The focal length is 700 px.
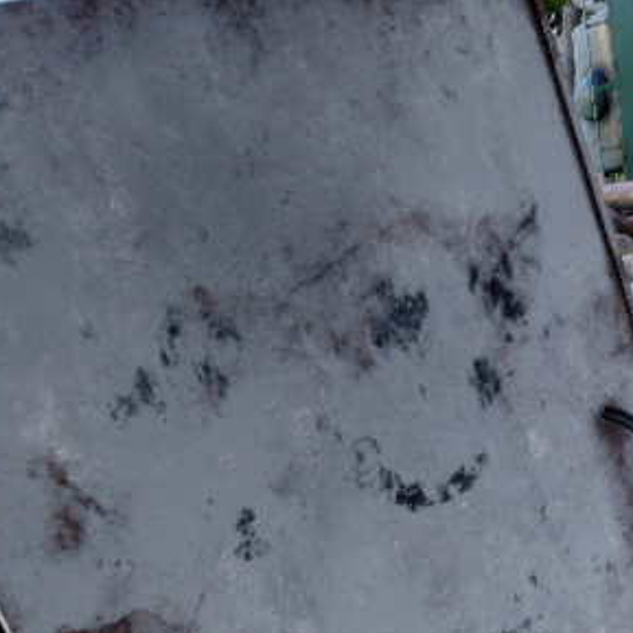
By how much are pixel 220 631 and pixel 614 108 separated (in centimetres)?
1392

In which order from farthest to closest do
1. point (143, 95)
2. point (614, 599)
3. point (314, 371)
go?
point (614, 599) > point (314, 371) > point (143, 95)

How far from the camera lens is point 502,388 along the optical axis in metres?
1.18

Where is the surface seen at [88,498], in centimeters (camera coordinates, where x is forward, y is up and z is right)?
(82, -22, -28)

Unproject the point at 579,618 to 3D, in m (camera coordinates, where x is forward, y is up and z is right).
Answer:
(1.23, -0.53, 0.45)

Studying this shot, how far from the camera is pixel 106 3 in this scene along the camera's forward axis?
0.89 m

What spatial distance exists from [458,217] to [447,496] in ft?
1.45

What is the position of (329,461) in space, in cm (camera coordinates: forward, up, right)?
(100, -21, 1)

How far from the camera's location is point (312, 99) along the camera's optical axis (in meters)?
1.04

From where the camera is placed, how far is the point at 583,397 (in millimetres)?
1277

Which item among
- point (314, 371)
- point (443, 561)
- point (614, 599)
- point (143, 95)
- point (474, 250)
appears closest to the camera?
point (143, 95)

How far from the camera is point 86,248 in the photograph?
2.79 feet

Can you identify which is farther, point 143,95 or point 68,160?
point 143,95

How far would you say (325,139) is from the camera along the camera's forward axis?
3.42 feet

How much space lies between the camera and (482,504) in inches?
45.0

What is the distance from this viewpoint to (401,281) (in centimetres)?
109

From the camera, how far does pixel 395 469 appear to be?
41.7 inches

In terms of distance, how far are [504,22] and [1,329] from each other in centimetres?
96

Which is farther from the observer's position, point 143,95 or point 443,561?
point 443,561

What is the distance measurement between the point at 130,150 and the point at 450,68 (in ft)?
1.83

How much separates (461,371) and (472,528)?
253 millimetres

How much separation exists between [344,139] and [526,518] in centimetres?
69

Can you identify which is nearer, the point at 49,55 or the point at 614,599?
the point at 49,55
